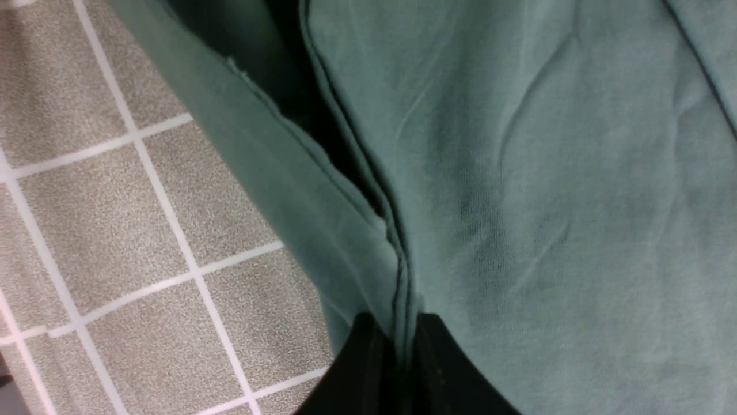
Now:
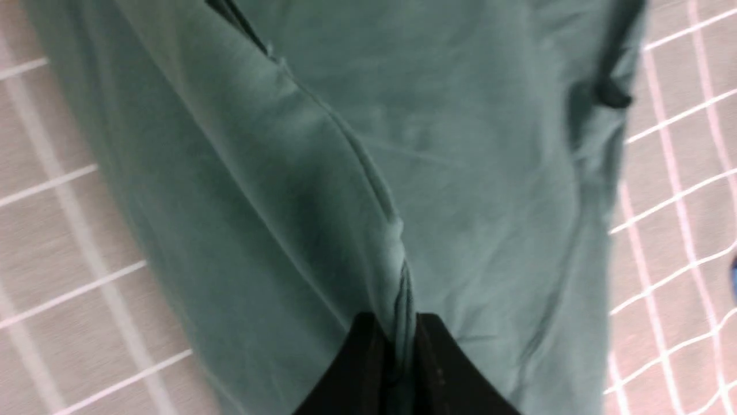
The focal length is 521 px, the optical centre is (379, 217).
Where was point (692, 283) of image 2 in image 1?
out of view
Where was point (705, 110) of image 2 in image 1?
out of view
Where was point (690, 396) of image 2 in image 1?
out of view
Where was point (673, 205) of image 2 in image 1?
out of view
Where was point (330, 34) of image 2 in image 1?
out of view
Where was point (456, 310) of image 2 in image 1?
out of view
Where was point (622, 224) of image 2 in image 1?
out of view
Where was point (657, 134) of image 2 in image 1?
out of view
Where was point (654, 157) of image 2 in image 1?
out of view
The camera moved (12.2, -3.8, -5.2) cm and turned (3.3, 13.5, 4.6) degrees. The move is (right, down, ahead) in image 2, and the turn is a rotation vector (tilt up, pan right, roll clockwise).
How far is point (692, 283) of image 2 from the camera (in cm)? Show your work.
Match in image 1: out of view, so can't triangulate
Estimated depth ≈ 34.4 cm
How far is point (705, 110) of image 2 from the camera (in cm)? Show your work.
Match in image 1: out of view, so can't triangulate
Estimated depth ≈ 33.4 cm
